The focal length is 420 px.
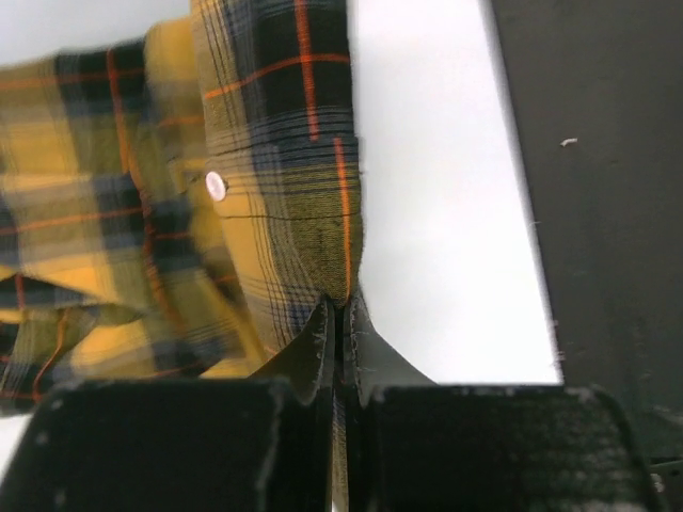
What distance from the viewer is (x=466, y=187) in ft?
0.939

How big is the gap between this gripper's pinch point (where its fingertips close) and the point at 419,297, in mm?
168

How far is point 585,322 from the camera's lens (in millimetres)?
299

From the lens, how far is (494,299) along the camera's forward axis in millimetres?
302

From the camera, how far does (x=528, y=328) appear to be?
305 mm

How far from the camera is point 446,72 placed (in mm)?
269

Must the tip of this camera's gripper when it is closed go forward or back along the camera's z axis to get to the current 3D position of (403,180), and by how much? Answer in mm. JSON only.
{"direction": "forward", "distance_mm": 139}

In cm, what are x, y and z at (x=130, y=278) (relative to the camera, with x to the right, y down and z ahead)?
(-13.9, 1.5, 27.0)

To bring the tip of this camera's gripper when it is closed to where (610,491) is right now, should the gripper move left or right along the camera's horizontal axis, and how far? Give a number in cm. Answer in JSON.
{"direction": "right", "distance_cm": 2.1}

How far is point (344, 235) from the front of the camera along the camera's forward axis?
0.463 ft

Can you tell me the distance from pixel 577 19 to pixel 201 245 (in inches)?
10.66

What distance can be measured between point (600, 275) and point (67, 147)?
361 mm

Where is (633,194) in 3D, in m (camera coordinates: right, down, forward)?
(0.189, -0.041, 0.275)

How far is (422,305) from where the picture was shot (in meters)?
0.308

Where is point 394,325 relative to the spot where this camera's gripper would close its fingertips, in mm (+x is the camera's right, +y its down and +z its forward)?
(38, 34, 164)

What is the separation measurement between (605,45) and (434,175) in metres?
0.127

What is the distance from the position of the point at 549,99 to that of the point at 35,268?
34.3 centimetres

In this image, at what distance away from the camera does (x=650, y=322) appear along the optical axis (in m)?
0.294

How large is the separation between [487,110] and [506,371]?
0.621ft

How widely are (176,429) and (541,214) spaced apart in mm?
293

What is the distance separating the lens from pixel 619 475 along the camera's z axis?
31 mm

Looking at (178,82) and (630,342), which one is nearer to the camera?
(178,82)

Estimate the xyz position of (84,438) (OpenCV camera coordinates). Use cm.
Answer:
(-2.1, 1.4, 3.3)

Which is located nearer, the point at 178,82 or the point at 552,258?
the point at 178,82
